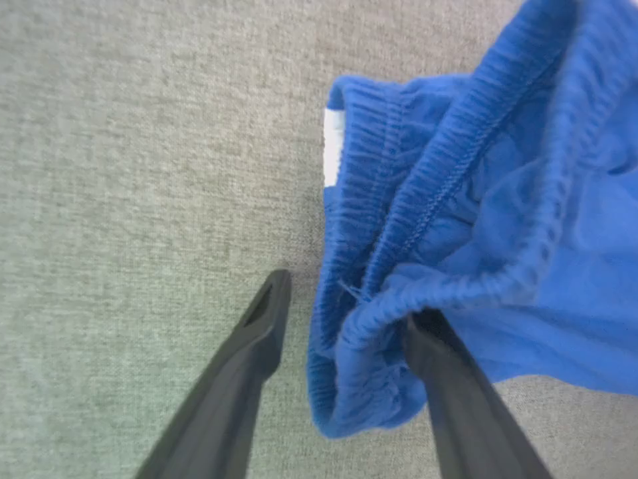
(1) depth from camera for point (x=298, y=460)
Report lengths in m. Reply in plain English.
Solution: About 0.113 m from the camera.
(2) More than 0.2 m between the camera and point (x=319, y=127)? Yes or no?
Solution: no
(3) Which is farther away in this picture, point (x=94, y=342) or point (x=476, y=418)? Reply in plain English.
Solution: Farther: point (x=94, y=342)
